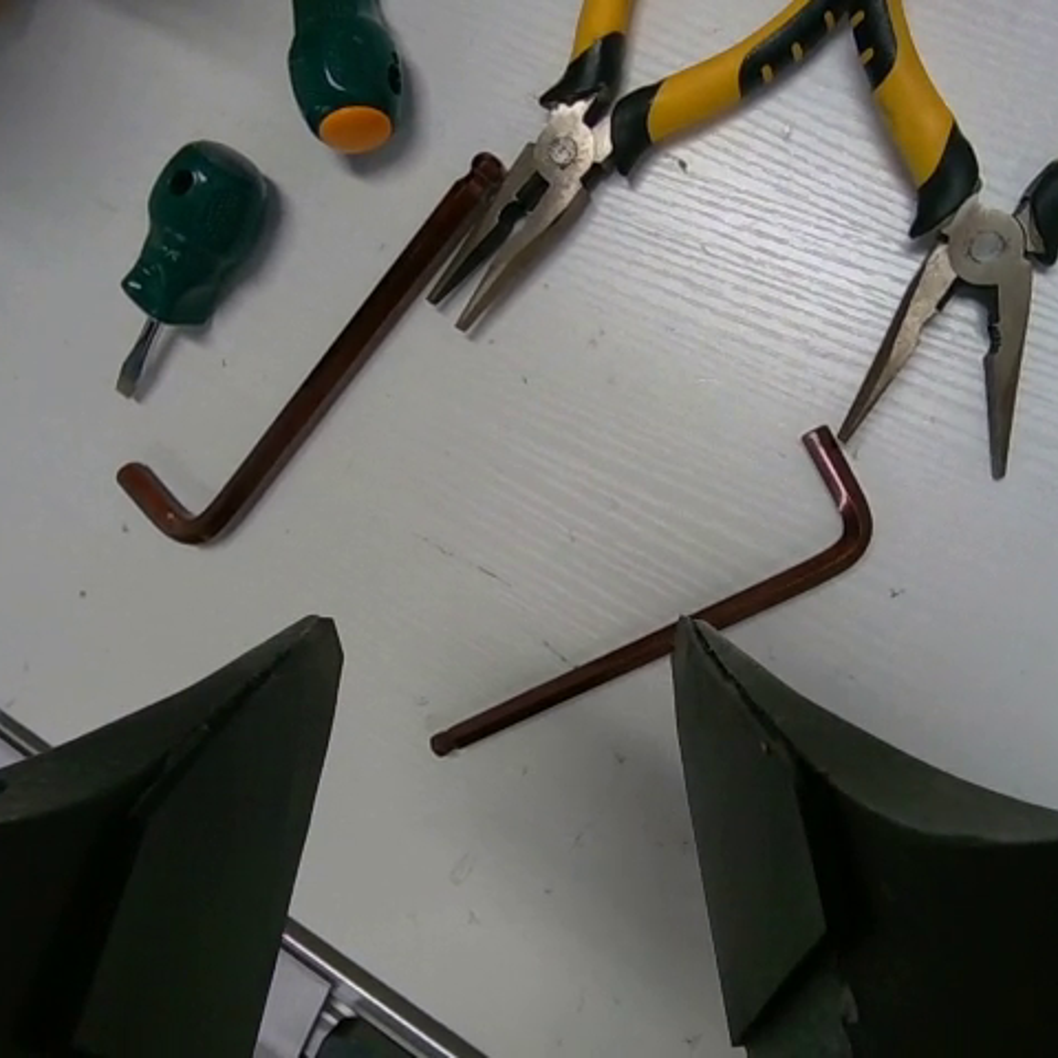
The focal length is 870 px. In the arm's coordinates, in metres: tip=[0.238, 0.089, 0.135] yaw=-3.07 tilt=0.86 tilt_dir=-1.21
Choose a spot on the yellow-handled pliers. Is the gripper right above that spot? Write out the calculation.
Yellow-handled pliers: pixel (988, 247)
Going straight down, the gripper lands at: (646, 570)
Error right in the image ~ 0.091 m
Error up in the image ~ 0.088 m
Image right, in the arm's axes = (cos(yaw), sin(yaw)) = (cos(-3.07), sin(-3.07)) = (-0.997, -0.072)
Image up, in the arm's axes = (-sin(yaw), cos(yaw)) = (0.072, -0.997)
Move = error right * image right + error up * image up = 0.091 * (-0.997, -0.072) + 0.088 * (0.072, -0.997) = (-0.084, -0.094) m
Target = tip + move = (0.238, 0.089) + (-0.084, -0.094) = (0.154, -0.005) m
Length of the move = sqrt((-0.084)**2 + (-0.094)**2) = 0.126 m
Lined up (within 0.02 m)? 0.126 >= 0.02, so no
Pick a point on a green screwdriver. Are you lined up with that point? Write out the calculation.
Green screwdriver: pixel (210, 197)
Going straight down, the gripper lands at: (646, 570)
Error right in the image ~ -0.135 m
Error up in the image ~ 0.116 m
Image right, in the arm's axes = (cos(yaw), sin(yaw)) = (cos(-3.07), sin(-3.07)) = (-0.997, -0.072)
Image up, in the arm's axes = (-sin(yaw), cos(yaw)) = (0.072, -0.997)
Move = error right * image right + error up * image up = -0.135 * (-0.997, -0.072) + 0.116 * (0.072, -0.997) = (0.143, -0.106) m
Target = tip + move = (0.238, 0.089) + (0.143, -0.106) = (0.381, -0.017) m
Length of the move = sqrt(0.143**2 + (-0.106)**2) = 0.178 m
Lined up (within 0.02 m)? 0.178 >= 0.02, so no
